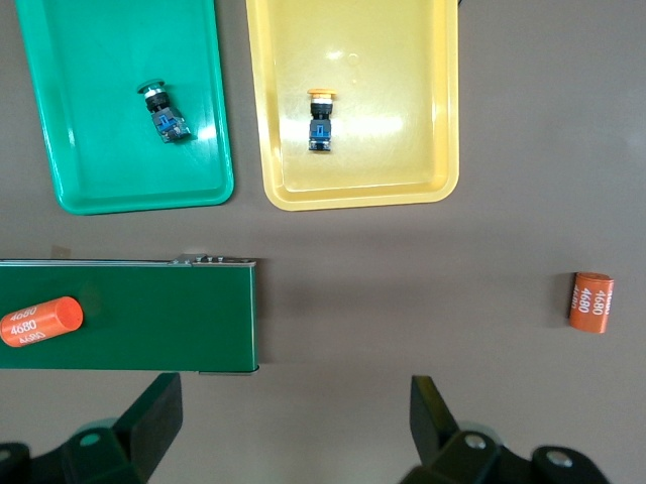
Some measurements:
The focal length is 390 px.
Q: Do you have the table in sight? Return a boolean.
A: true
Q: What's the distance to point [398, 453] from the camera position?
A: 63.4 cm
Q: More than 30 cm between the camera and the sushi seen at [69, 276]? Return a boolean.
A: I don't see any sushi in this image.
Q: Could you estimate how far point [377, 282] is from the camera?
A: 58.0 cm
